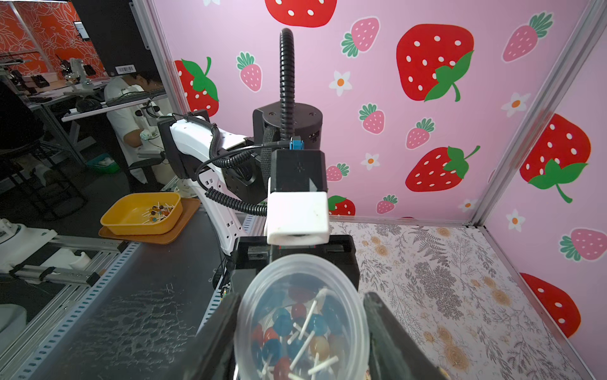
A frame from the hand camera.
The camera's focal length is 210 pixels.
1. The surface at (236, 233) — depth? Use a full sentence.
The surface at (236, 233) appears at a camera distance of 19.3 inches.
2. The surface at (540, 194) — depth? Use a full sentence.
The surface at (540, 194) appears at a camera distance of 22.5 inches.
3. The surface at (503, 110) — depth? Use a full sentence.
The surface at (503, 110) appears at a camera distance of 23.0 inches.
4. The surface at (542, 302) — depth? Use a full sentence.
The surface at (542, 302) appears at a camera distance of 21.8 inches.
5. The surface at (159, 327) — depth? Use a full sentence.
The surface at (159, 327) appears at a camera distance of 21.2 inches.
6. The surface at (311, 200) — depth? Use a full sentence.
The surface at (311, 200) appears at a camera distance of 4.7 inches.
